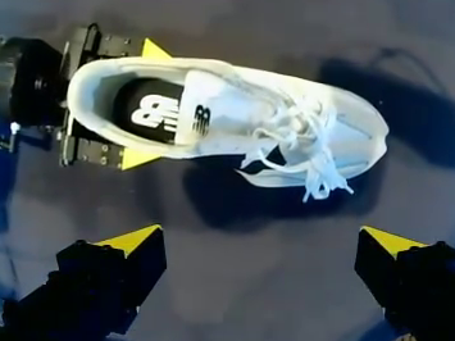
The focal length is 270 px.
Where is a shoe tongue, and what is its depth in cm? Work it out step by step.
Position in the image: (215, 107)
Edges: (180, 106), (265, 117)
Size in the image = sqrt((265 - 180)^2 + (117 - 106)^2) = 86 px
True size: about 6.0 cm
Depth = focal length * true size / size in the image = 270 * 6.0 / 86 = 18.8 cm
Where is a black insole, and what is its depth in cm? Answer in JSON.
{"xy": [145, 107], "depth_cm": 22.6}
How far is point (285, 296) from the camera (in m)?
0.292
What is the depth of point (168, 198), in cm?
27.2
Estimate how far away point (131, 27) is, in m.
0.262
